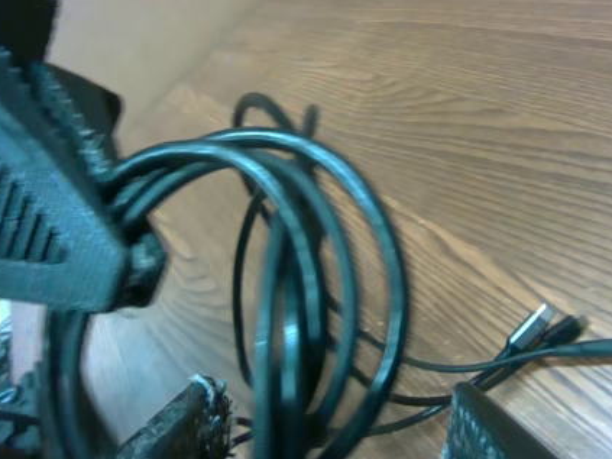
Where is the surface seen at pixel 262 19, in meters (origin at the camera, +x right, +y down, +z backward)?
(-0.076, -0.378, -0.854)

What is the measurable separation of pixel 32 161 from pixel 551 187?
31.2 cm

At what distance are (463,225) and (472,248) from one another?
0.023 m

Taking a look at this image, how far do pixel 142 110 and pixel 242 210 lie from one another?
499 mm

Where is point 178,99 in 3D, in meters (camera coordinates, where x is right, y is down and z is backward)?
(-0.221, -0.228, -0.843)

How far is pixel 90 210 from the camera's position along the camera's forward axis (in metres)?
0.103

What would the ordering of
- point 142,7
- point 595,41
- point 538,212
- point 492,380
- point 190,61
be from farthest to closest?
point 190,61, point 142,7, point 595,41, point 538,212, point 492,380

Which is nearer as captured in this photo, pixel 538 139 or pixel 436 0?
pixel 538 139

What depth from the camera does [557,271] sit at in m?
0.278

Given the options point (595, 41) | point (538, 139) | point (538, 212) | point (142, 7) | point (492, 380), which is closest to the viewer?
point (492, 380)

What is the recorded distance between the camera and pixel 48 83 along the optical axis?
5.19 inches

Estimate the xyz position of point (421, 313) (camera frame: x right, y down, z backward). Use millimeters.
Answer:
(80, 58, -317)

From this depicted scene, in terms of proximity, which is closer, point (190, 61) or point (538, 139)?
point (538, 139)

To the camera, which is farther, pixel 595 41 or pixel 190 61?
pixel 190 61

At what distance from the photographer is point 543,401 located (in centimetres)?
24.3

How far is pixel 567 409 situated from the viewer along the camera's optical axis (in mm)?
234

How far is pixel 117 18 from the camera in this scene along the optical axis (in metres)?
0.829

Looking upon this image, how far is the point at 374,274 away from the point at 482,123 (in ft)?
0.527

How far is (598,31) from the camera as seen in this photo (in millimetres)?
376

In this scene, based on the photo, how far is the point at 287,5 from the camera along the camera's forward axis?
0.830 m

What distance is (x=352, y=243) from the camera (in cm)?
40.1

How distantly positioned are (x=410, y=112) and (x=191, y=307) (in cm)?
28.7

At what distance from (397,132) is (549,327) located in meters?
0.244
